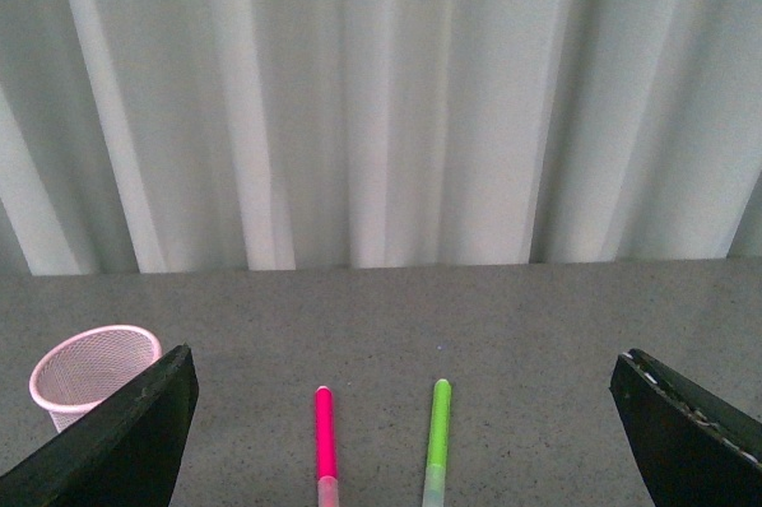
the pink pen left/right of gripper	left
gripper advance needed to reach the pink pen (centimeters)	20.9
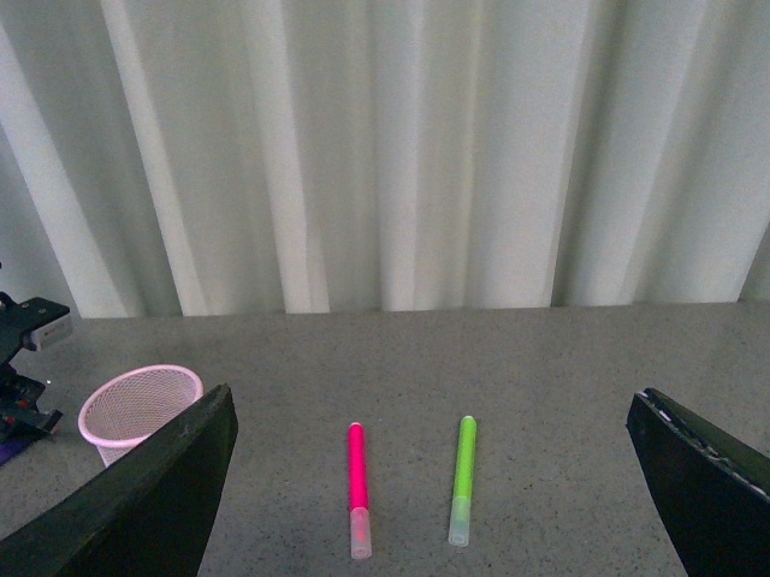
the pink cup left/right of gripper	left
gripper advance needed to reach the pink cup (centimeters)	22.9
